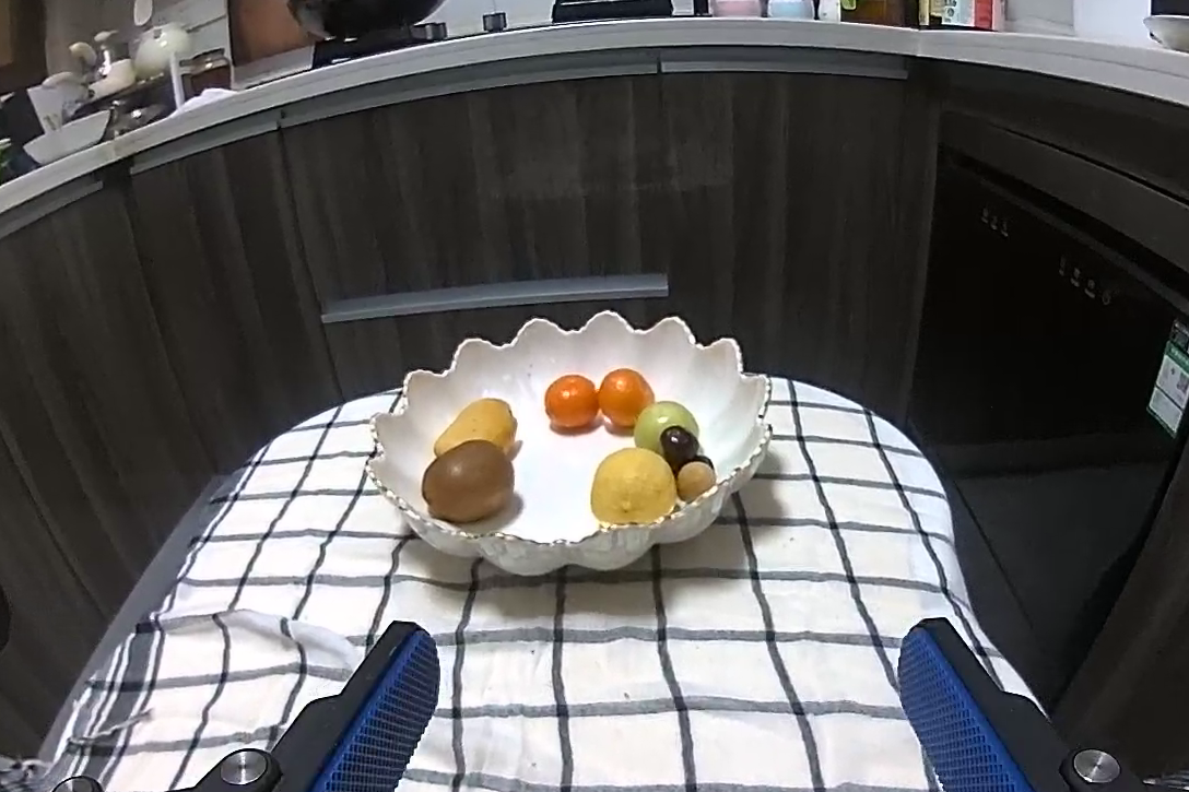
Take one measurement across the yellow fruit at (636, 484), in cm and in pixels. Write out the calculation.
Actual size ≈ 5.1 cm
Opposite edges: (592, 487), (674, 483)
Size in the image = √((674 - 592)² + (487 - 483)²) = 82 px
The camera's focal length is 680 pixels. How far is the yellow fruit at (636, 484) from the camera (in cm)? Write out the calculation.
Distance from the camera = focal length × actual size / size in the image = 680 × 5.1 / 82 = 42.3 cm
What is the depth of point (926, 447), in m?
1.04
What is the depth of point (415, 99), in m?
0.85
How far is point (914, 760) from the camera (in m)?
0.30
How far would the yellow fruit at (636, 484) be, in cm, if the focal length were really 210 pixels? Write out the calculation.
Distance from the camera = focal length × actual size / size in the image = 210 × 5.1 / 82 = 13.1 cm
